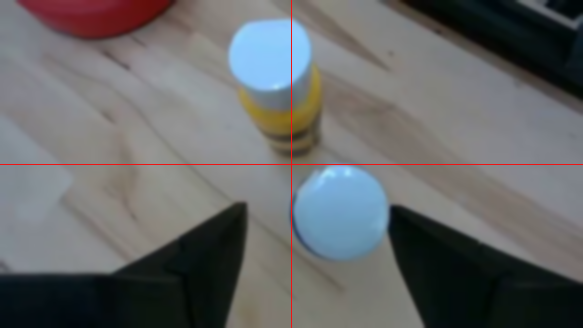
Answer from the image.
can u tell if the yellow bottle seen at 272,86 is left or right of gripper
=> left
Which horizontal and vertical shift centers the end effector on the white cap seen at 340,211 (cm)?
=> 0.3 cm to the right, 1.4 cm up
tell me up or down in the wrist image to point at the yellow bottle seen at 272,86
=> up
